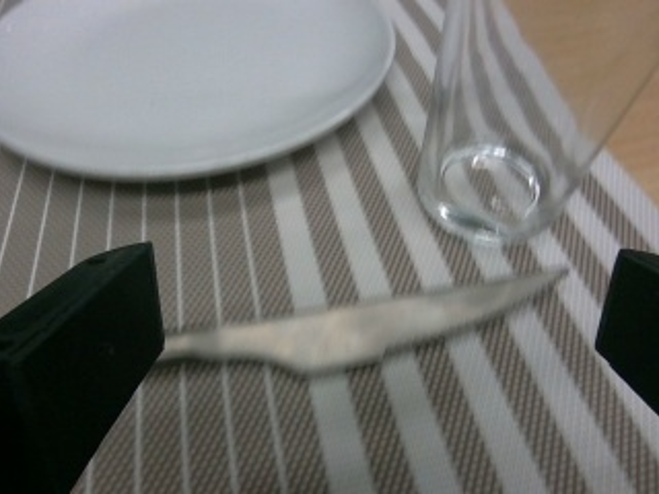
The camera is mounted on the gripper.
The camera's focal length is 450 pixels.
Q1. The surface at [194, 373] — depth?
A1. 14.0 cm

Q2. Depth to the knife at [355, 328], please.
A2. 14.3 cm

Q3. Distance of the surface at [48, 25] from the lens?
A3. 24.6 cm

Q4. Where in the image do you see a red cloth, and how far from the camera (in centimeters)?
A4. There isn't a red cloth in this view.

